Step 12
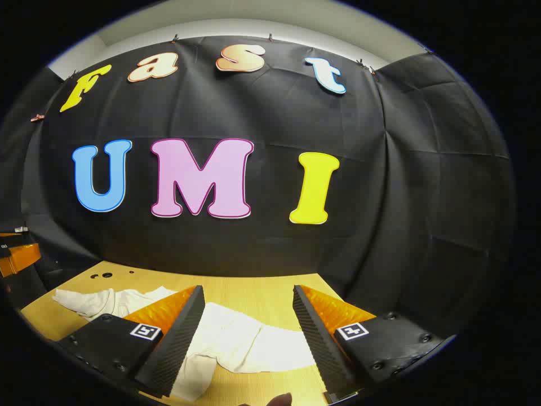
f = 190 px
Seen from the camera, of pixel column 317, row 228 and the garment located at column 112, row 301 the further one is pixel column 317, row 228.
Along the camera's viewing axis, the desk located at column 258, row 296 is 57 centimetres out.
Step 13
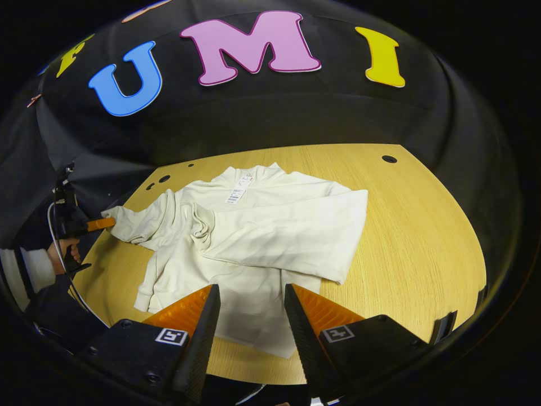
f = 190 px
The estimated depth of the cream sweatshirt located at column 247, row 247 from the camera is 32 centimetres.
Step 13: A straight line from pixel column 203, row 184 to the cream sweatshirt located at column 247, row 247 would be 30 centimetres long.
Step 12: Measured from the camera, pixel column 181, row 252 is 65 centimetres away.
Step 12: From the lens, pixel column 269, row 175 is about 66 centimetres away.
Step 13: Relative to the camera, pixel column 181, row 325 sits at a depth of 7 centimetres.
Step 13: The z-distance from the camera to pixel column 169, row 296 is 24 centimetres.
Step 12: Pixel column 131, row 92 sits 45 centimetres from the camera.
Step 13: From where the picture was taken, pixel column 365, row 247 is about 29 centimetres away.
